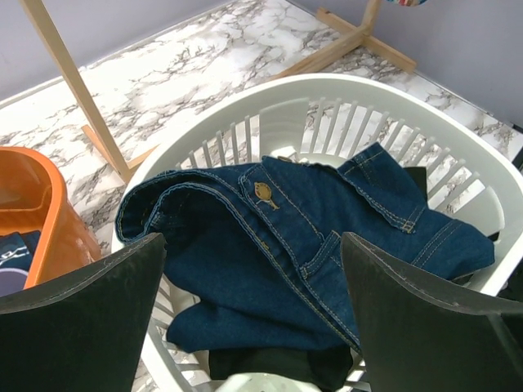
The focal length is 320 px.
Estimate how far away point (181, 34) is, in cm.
70.3
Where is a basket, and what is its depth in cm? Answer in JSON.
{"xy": [316, 118], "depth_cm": 45.1}
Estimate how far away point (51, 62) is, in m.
0.595
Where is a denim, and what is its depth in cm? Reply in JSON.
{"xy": [276, 257], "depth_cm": 27.1}
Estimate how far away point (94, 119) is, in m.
0.357
